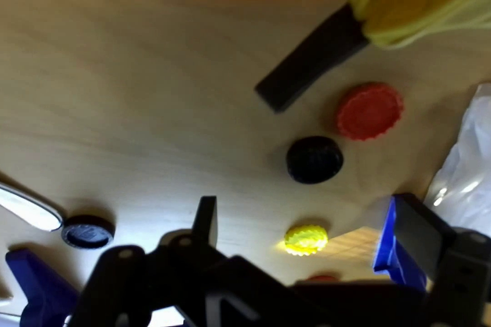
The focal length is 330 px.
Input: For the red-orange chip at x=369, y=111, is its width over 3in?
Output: No.
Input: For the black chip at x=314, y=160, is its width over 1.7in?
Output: No.
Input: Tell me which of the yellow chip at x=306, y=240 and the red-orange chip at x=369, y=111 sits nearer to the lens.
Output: The red-orange chip.
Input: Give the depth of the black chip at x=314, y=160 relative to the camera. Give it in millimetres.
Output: 181mm.
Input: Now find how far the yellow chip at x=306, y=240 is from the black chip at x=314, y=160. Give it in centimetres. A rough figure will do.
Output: 8cm.
